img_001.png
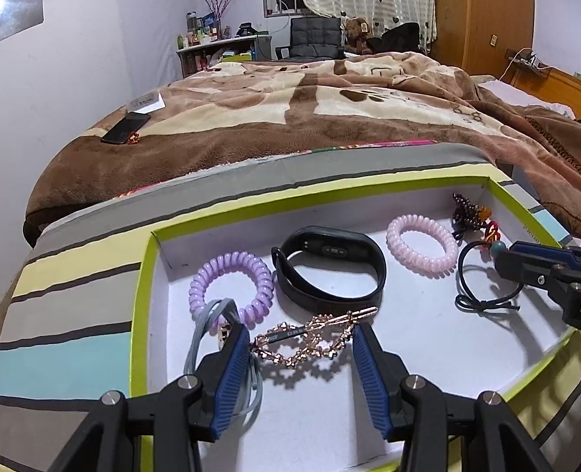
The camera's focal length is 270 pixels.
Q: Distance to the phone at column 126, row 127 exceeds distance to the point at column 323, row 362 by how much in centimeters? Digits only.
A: 46.6
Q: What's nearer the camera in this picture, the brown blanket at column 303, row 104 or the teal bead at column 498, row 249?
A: teal bead
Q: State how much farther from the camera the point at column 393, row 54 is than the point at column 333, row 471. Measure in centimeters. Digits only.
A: 97.9
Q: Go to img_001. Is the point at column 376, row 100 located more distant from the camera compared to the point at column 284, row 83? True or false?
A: False.
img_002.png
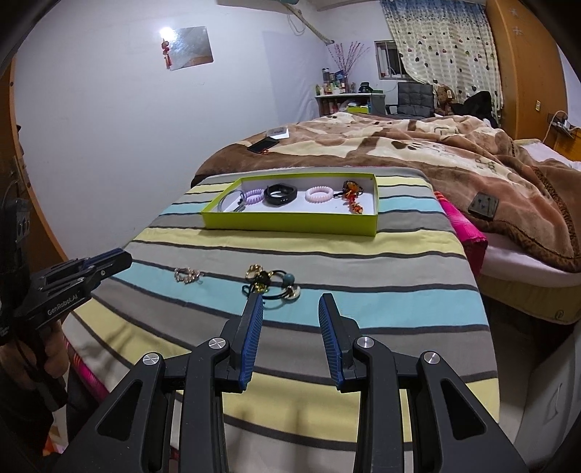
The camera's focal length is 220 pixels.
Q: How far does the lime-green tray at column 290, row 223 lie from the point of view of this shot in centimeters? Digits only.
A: 30.8
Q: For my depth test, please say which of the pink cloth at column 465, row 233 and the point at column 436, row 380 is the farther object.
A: pink cloth at column 465, row 233
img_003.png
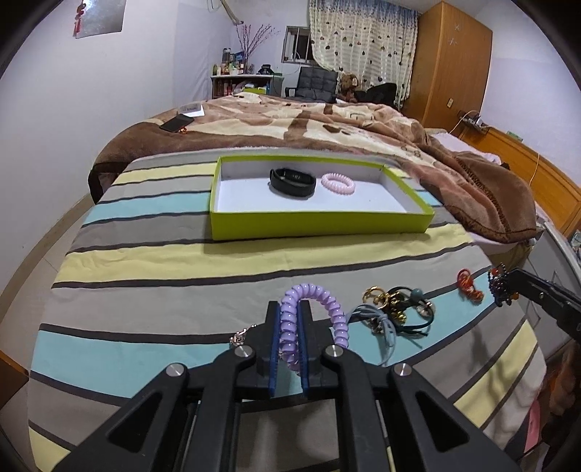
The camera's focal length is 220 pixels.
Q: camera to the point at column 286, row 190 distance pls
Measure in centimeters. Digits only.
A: 28.3
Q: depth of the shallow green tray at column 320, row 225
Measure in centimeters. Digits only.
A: 22.4
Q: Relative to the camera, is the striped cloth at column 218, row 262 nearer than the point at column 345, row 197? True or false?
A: True.
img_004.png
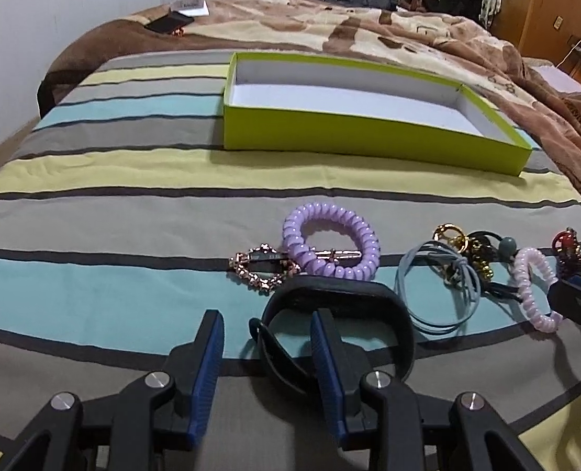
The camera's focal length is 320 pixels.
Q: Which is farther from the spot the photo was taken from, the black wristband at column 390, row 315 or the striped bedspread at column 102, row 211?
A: striped bedspread
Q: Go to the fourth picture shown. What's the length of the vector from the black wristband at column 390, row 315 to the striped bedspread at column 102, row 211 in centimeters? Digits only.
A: 16.3
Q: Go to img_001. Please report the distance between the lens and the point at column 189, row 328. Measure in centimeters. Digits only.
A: 13.8
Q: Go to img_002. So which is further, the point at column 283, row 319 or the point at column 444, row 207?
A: point at column 444, row 207
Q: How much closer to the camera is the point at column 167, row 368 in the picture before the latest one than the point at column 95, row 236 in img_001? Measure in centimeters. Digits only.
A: 14.4
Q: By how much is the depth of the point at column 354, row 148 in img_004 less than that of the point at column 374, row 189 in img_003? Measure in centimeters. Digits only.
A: 11.1
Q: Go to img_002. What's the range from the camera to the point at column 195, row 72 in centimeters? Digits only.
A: 123.8
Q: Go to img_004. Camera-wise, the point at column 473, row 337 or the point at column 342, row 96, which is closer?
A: point at column 473, row 337
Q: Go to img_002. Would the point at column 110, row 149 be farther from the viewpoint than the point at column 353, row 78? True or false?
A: False.
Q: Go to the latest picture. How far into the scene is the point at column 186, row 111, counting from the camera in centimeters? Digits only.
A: 25.6
